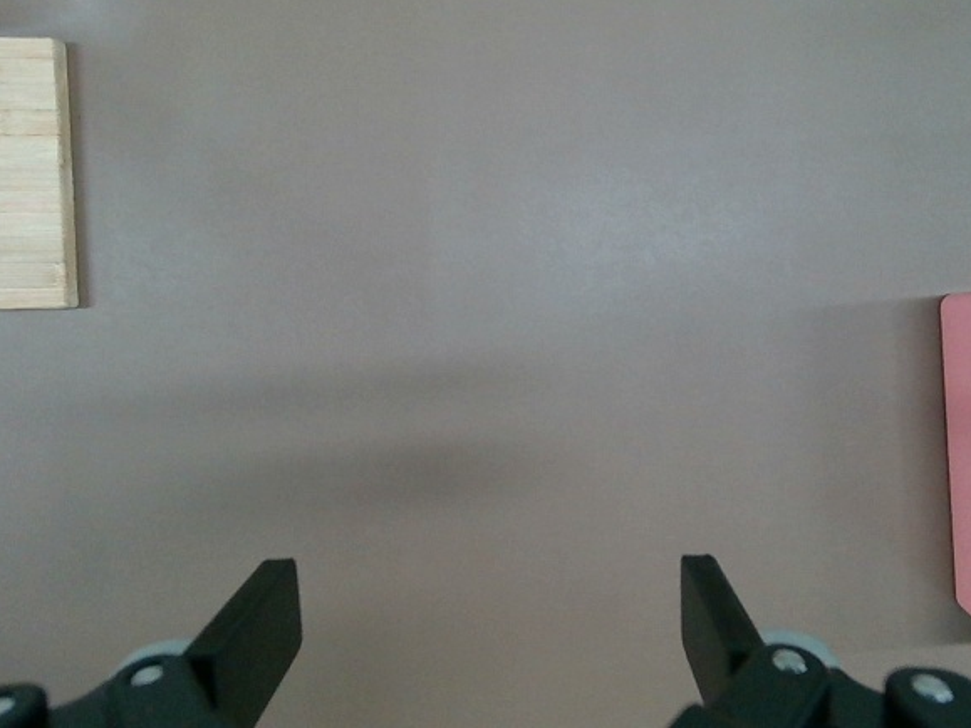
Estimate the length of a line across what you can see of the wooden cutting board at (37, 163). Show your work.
Physical span ≈ 23.9 cm
Opposite edges: (37, 39), (37, 309)
Span in the image = 309 - 39 = 270 px
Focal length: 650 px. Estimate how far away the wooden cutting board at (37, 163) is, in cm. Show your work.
Distance from the camera = focal length × physical span / span in the image = 650 × 23.9 / 270 = 57.5 cm
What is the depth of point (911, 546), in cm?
61.4
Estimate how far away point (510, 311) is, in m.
0.60
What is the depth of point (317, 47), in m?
0.59
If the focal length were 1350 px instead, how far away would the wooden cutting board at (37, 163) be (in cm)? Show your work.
Distance from the camera = focal length × physical span / span in the image = 1350 × 23.9 / 270 = 119.5 cm
